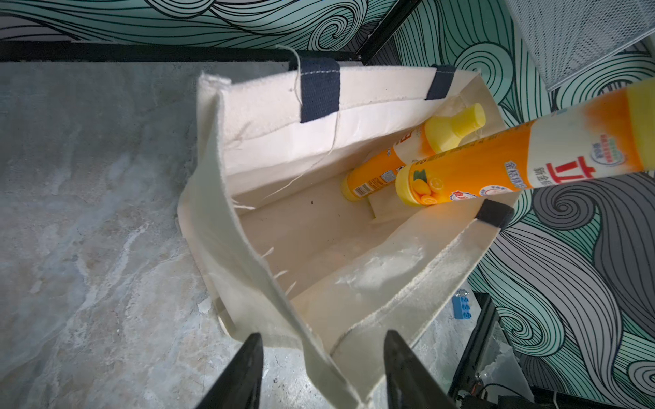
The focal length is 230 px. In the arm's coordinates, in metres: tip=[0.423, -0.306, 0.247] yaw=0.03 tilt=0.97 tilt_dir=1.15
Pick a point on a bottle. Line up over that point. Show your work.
Bottle: at (440, 134)
Where the gripper would land: (224, 316)
Offset right in the image ≈ 0.192 m
Offset up in the image ≈ 0.196 m
Image right, in the arm's axes = (cos(yaw), sin(yaw)) = (cos(0.03), sin(0.03)) = (1.000, 0.030)
Image up, in the arm's axes = (-sin(yaw), cos(yaw)) = (-0.030, 1.000)
Move = offset right × image right + offset up × image up = 0.192 × (1.000, 0.030) + 0.196 × (-0.030, 1.000) = (0.186, 0.202) m
Goal = tip + move = (0.423, -0.306) + (0.186, 0.202) = (0.609, -0.104) m
Distance to move = √(0.186² + 0.202²) = 0.275 m
Already lined up (within 0.02 m)? 0.275 ≥ 0.02, so no
